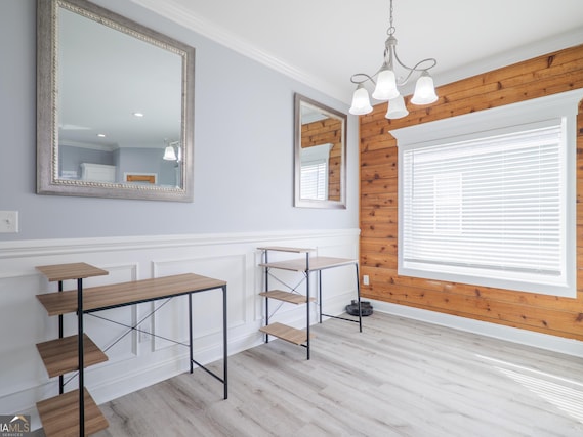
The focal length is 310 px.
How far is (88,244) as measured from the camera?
188cm

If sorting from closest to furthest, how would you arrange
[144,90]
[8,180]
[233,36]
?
[8,180]
[144,90]
[233,36]

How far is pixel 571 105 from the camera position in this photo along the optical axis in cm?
262

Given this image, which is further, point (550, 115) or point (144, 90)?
point (550, 115)

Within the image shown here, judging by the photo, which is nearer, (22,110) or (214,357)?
(22,110)

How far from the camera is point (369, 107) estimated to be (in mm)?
2109

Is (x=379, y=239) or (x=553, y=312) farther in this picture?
(x=379, y=239)

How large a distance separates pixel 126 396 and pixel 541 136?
3887 mm

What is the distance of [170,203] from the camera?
228 centimetres

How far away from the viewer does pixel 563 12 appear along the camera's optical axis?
2.35 m

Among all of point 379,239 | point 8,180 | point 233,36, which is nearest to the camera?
point 8,180

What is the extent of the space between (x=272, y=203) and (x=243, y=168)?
1.49 ft

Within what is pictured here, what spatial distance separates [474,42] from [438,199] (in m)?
1.51

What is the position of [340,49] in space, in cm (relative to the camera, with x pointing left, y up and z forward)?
(-46, 156, 288)

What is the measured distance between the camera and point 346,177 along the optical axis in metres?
3.86

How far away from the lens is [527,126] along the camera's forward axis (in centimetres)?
284

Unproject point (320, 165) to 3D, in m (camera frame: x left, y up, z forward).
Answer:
(-0.33, 0.60, 3.54)

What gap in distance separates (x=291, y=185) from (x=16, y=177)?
6.90ft

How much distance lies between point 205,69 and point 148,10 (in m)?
0.51

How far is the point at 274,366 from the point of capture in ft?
7.98

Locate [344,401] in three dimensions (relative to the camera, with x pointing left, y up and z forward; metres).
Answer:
(-0.34, -1.16, 1.97)

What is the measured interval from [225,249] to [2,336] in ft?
4.63

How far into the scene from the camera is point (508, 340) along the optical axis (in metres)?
2.94
